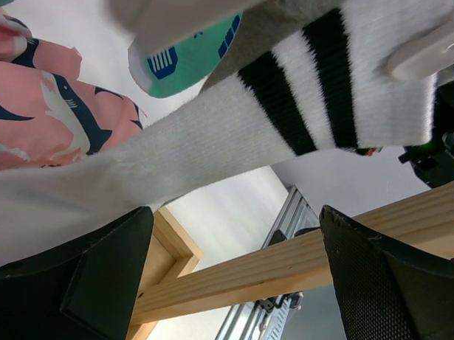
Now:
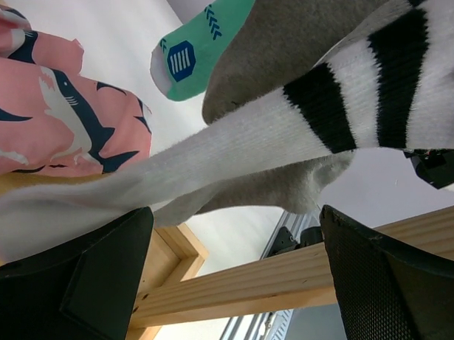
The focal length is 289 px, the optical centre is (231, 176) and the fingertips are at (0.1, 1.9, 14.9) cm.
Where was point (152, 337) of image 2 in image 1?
[147, 334]
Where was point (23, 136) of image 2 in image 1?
[25, 135]
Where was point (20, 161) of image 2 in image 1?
[22, 157]
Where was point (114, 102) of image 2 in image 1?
[112, 106]
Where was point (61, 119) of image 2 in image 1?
[61, 120]
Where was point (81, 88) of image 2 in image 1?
[80, 92]
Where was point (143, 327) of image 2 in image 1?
[139, 323]
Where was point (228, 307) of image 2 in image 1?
[219, 298]
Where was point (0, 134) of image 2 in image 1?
[4, 132]
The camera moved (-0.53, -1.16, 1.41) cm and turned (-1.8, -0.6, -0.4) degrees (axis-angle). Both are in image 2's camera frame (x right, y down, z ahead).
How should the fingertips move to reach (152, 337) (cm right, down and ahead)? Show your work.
In image 1: (147, 334)
Lens distortion: small
Corrected for the turn = (147, 334) rotated by (1.8, 0.6, 0.4) degrees = (151, 321)
Shift in y = 321 - 337 = -16 px
Pixels from centre = 321 - 176 = 145 px
Depth = (focal length * move down - pixels from centre * move ahead) / shift = (289 * (-1.16) - 145 * 1.41) / (-16) = (-335.24 - 204.45) / (-16) = -539.69 / (-16) = 33.7 cm
Right of the camera: about -9.3 cm
Down from the camera: about 19.1 cm
Offset = (right, down, depth) - fingertips = (-9.3, 19.1, 33.7) - (0.1, 1.9, 14.9) = (-9.4, 17.2, 18.8) cm
If I closed now, would that point be between the fingertips? no
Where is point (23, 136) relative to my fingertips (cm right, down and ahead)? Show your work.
In image 1: (25, 135)
Lens distortion: small
Corrected for the turn = (25, 135) rotated by (1.8, 0.6, 0.4) degrees = (29, 125)
Shift in y = 125 - 136 = -11 px
Pixels from centre = 125 - 176 = -51 px
Depth = (focal length * move down - pixels from centre * move ahead) / shift = (289 * (-1.16) - (-51) * 1.41) / (-11) = (-335.24 - (-71.91)) / (-11) = -263.33 / (-11) = 23.9 cm
Right of the camera: about -17.4 cm
Down from the camera: about -3.3 cm
Offset = (right, down, depth) - fingertips = (-17.4, -3.3, 23.9) - (0.1, 1.9, 14.9) = (-17.5, -5.2, 9.0) cm
If I closed now, would that point be between the fingertips? no
